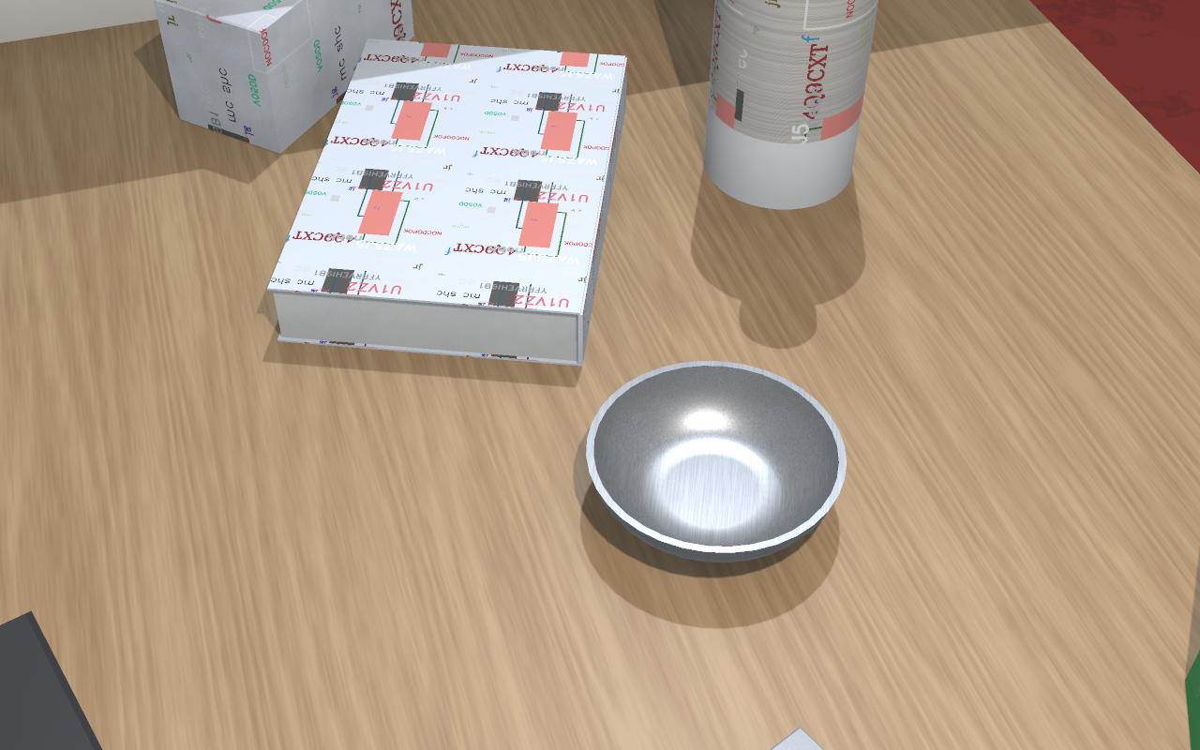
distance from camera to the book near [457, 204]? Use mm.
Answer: 702 mm
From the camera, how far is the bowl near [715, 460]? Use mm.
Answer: 627 mm
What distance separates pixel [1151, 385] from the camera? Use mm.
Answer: 666 mm
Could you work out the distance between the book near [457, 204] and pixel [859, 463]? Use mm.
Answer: 221 mm
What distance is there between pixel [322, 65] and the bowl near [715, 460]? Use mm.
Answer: 320 mm
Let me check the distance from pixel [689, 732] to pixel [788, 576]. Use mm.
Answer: 82 mm
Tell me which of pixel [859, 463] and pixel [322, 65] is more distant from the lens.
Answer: Pixel [322, 65]
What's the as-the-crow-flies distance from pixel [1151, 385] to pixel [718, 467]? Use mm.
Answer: 201 mm
